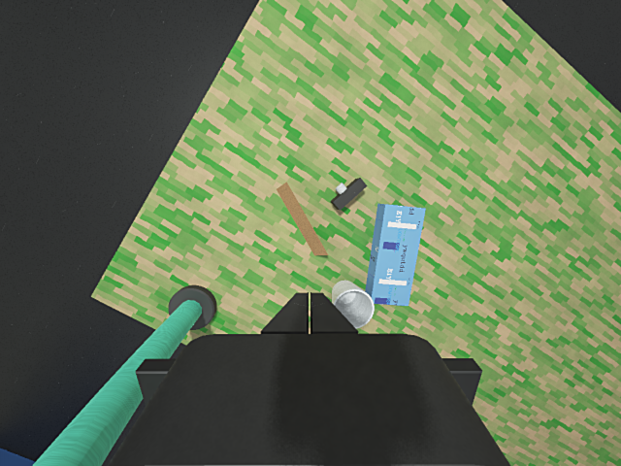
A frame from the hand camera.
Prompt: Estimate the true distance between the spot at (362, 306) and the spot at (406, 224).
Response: 18.2 centimeters

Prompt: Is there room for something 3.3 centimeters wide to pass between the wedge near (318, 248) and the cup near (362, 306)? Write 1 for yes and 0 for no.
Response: 1

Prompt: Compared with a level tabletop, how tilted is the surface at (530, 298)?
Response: 0 deg

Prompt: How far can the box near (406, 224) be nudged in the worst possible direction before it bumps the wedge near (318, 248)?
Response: 9.7 centimeters

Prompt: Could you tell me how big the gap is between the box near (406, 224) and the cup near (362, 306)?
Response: 1.1 centimeters

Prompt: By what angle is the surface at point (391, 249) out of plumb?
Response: 90 deg

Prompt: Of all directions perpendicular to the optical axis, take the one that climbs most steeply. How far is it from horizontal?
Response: 10 deg

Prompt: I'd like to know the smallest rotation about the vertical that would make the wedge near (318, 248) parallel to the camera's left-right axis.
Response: 61 deg

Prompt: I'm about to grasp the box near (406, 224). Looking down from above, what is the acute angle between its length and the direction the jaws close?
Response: 84 deg

